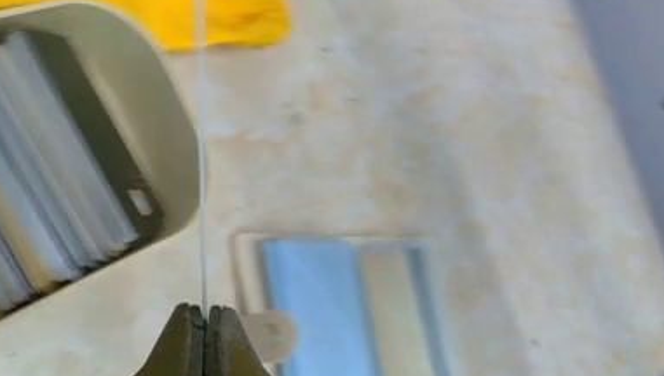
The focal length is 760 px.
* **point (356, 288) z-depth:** 0.41 m
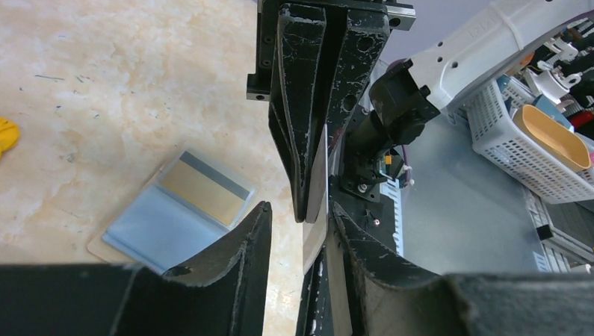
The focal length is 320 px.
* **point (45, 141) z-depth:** 0.30 m
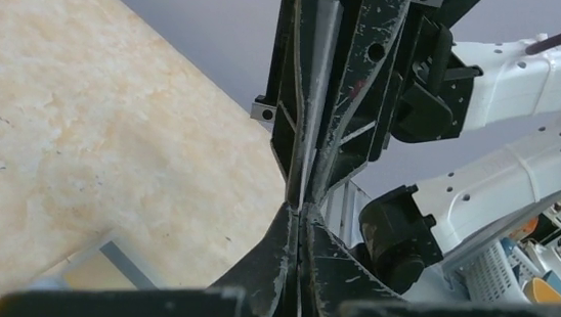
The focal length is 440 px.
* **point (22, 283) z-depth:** 0.30 m
